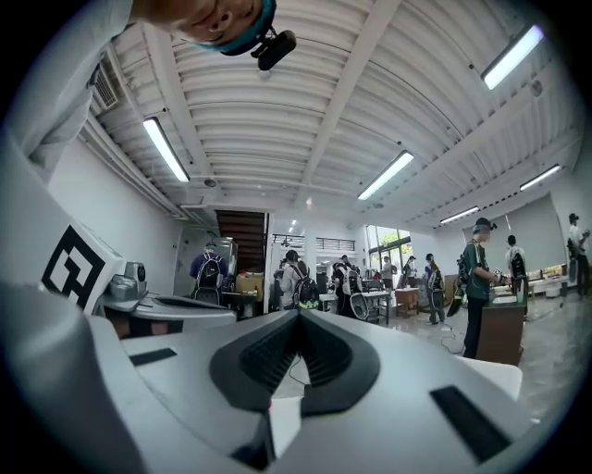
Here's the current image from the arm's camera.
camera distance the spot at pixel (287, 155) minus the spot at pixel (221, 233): -1.8 meters
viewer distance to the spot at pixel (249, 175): 2.4 meters
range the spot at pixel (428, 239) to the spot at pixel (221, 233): 7.6 meters
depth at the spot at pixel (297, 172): 2.4 meters
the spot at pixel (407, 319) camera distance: 2.9 meters
